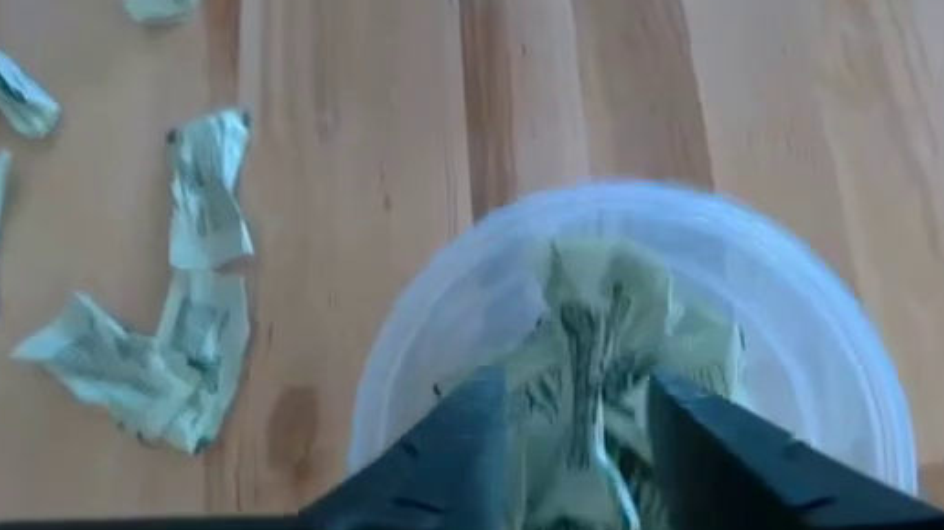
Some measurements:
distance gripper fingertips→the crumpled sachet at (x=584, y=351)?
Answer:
I estimate 1.7 cm.
